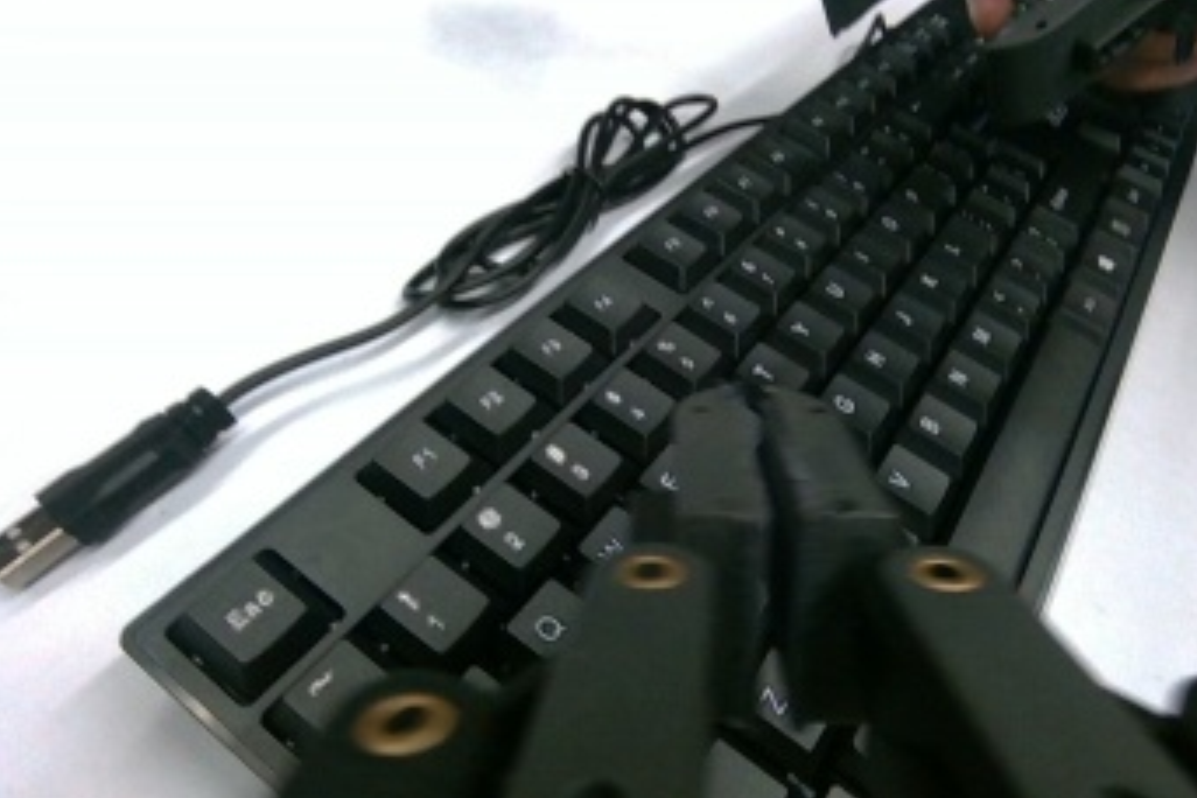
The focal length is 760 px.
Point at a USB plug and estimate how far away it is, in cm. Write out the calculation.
Location: (106, 488)
Edges: (90, 462), (129, 520)
Span in pixels = √((129 - 90)² + (520 - 462)²) = 70 px
True span ≈ 1.3 cm
Distance = focal length · true span / span in pixels = 760 · 1.3 / 70 = 14.1 cm
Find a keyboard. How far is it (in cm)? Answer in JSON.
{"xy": [897, 267], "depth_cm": 20.9}
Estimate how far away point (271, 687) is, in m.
0.119
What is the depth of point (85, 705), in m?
0.128
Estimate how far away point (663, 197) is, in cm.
24.3
